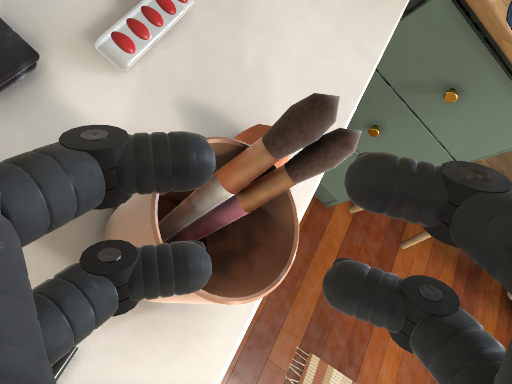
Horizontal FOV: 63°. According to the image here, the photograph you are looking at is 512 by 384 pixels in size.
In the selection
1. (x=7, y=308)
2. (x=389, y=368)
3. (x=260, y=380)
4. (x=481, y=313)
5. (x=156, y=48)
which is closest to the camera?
(x=7, y=308)

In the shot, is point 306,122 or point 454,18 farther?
point 454,18

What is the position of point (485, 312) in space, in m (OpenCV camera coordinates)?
(0.989, 0.519, 1.796)

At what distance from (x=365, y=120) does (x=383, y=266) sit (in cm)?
67.7

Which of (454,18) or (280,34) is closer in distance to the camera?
(280,34)

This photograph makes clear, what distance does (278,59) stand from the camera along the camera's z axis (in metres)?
0.376

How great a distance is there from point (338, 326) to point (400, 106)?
0.727m

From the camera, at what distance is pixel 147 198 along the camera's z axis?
0.182 metres

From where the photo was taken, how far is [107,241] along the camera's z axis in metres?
0.125

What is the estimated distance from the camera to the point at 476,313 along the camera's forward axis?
5.767 ft

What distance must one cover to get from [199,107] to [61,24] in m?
0.105

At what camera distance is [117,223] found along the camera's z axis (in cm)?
22.6

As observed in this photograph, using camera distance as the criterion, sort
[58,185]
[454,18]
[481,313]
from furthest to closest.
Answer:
[481,313]
[454,18]
[58,185]

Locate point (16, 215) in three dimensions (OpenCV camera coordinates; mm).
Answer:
(-46, 4, 80)

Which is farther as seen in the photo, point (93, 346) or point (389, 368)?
point (389, 368)

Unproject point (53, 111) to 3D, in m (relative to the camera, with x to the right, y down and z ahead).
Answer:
(-0.124, -0.049, 0.256)

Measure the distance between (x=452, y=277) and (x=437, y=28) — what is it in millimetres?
1238

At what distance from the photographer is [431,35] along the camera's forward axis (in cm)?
80.8

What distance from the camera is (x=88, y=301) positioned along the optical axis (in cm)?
10.8

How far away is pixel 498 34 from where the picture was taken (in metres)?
0.740

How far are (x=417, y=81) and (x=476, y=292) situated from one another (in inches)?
50.16

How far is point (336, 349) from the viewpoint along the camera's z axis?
1299 millimetres

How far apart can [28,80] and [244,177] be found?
153 mm
